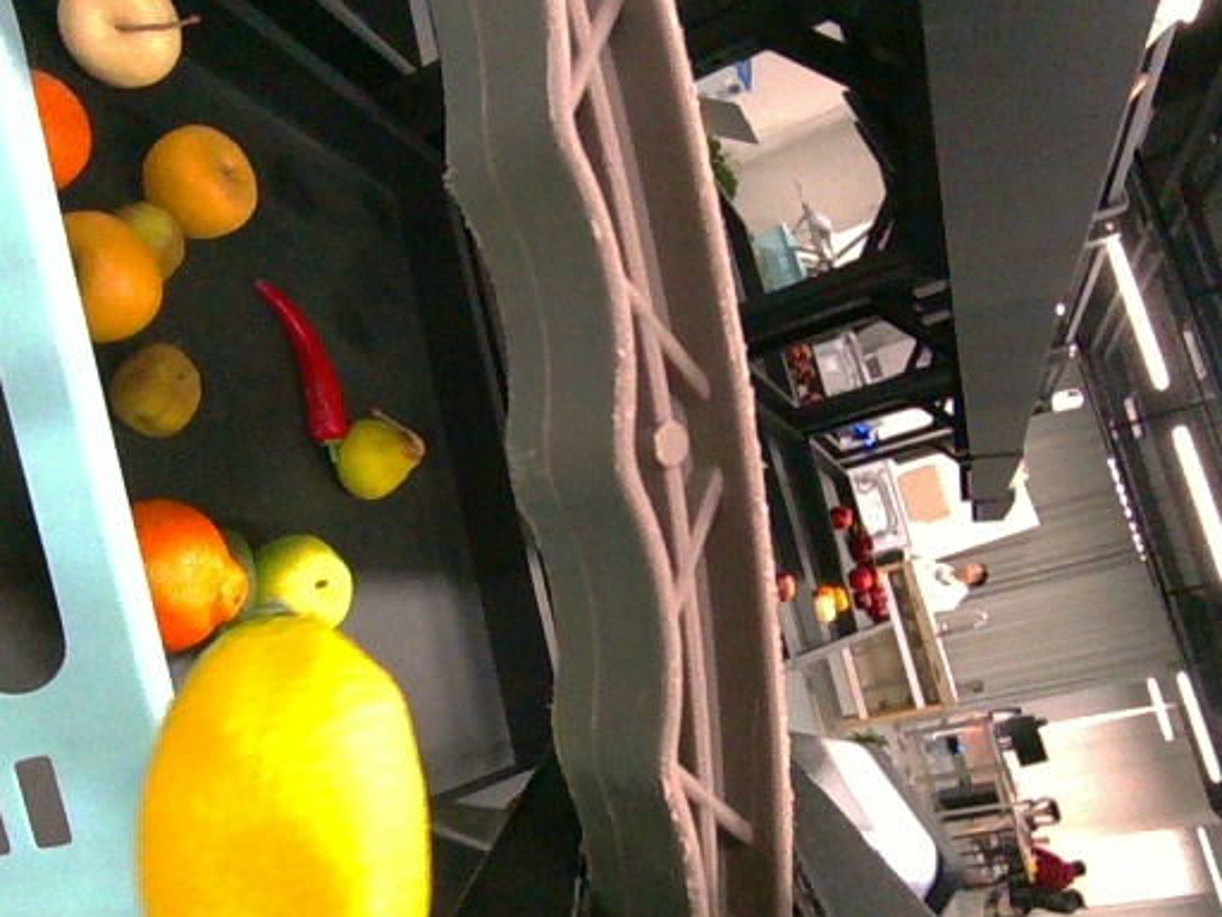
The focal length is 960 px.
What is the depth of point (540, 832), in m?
0.076
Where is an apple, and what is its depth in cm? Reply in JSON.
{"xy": [120, 20], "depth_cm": 64.7}
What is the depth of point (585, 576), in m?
0.067
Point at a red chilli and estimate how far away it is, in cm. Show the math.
Pixel: (306, 364)
Opposite edges: (282, 292), (336, 437)
Size in pixels = sqrt((336 - 282)**2 + (437 - 292)**2) = 155 px
Real size ~ 13.1 cm
Depth = focal length * real size / size in pixels = 960 * 13.1 / 155 = 81.1 cm
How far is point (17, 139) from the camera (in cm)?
20.4
